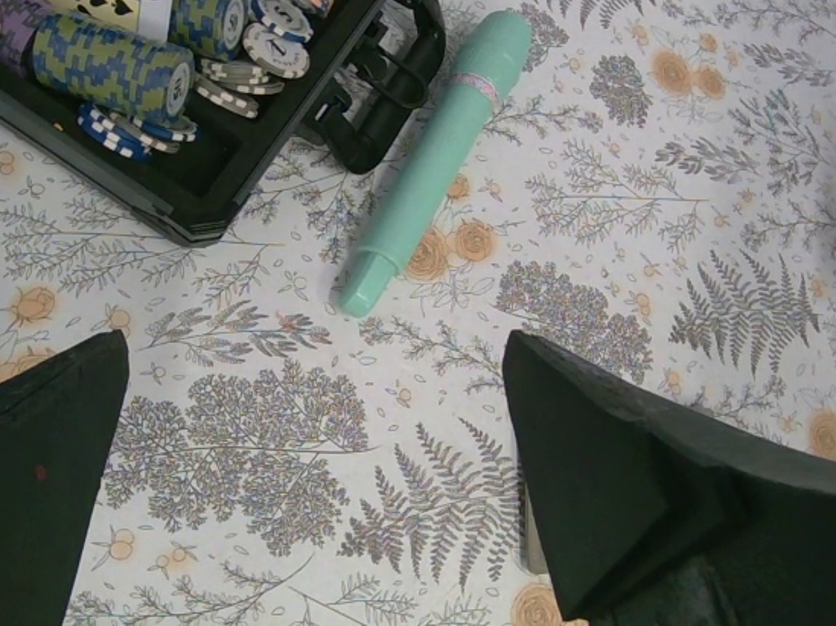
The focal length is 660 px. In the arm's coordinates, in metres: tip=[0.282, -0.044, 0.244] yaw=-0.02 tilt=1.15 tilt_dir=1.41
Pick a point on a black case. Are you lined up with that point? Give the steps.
Black case: pixel (185, 191)
Going straight down, the gripper lands at: (195, 402)
Gap right in the image ~ -0.018 m
Gap up in the image ~ 0.103 m
Image right, in the arm's axes = (cos(yaw), sin(yaw)) = (cos(-0.02), sin(-0.02)) = (1.000, -0.020)
Image up, in the arm's axes = (-sin(yaw), cos(yaw)) = (0.020, 1.000)
Move = gap right * image right + gap up * image up = -0.018 * (1.000, -0.020) + 0.103 * (0.020, 1.000) = (-0.016, 0.103) m
Goal = tip + move = (0.282, -0.044) + (-0.016, 0.103) = (0.266, 0.059) m
Length of the move = sqrt((-0.016)**2 + 0.103**2) = 0.104 m
Lined up (within 0.02 m)? 0.104 >= 0.02, so no
